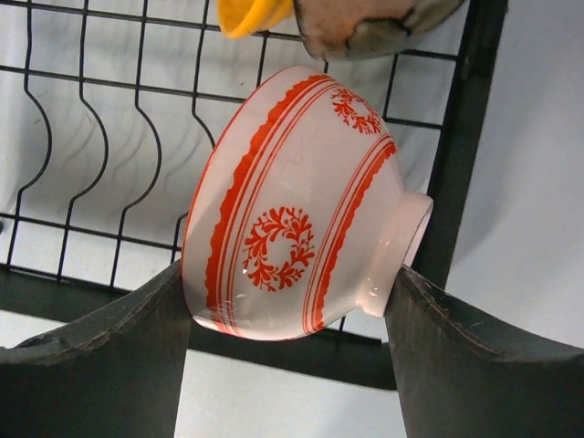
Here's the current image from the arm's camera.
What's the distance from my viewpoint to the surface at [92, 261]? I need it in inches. 9.6 inches
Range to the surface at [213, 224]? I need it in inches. 4.5 inches
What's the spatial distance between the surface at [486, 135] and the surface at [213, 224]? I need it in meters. 0.183 meters
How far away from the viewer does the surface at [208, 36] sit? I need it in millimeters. 217 millimeters
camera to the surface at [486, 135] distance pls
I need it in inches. 8.9 inches
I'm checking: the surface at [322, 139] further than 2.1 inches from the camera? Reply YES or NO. YES
